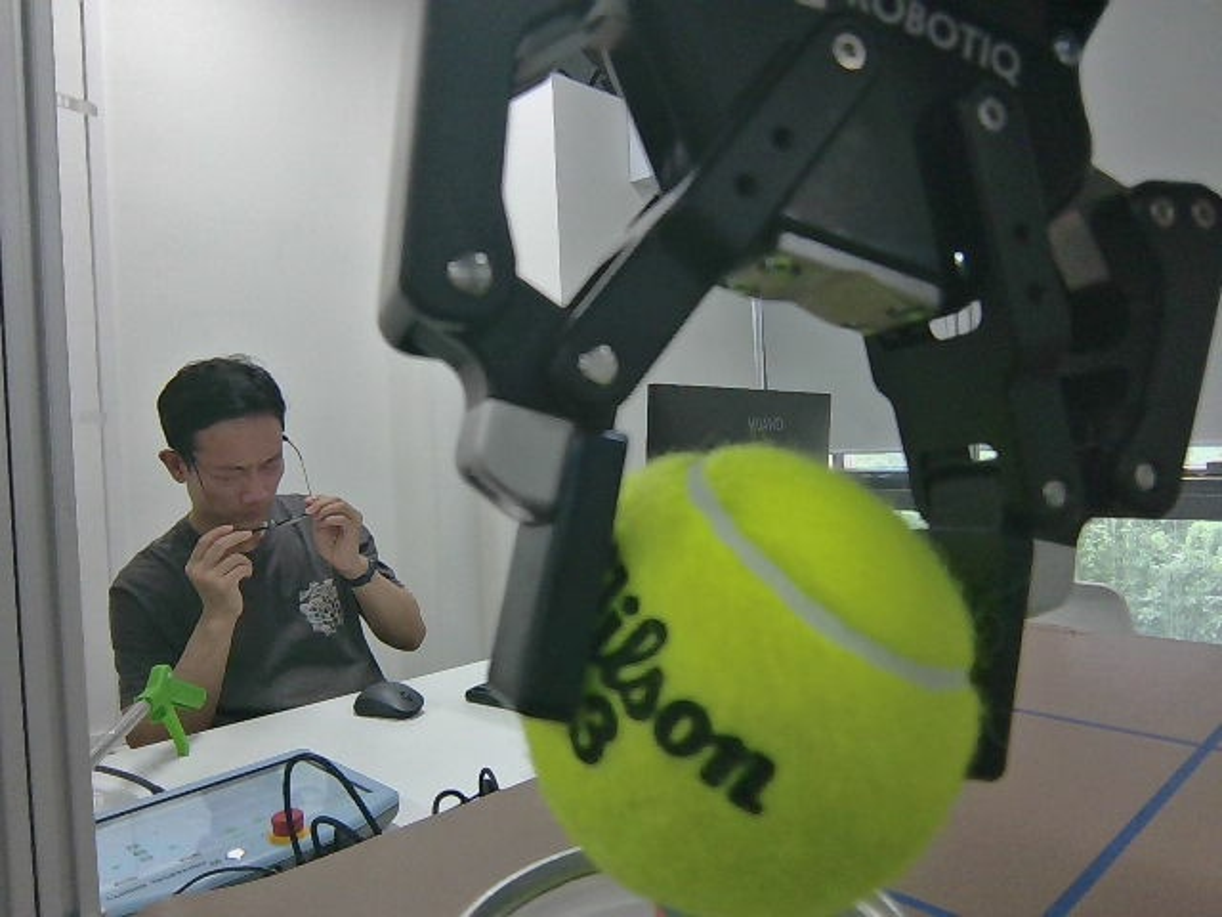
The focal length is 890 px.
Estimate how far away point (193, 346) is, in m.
2.433
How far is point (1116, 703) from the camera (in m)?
0.889
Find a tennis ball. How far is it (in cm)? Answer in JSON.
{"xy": [760, 755], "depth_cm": 10.5}
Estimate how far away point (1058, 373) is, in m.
0.138
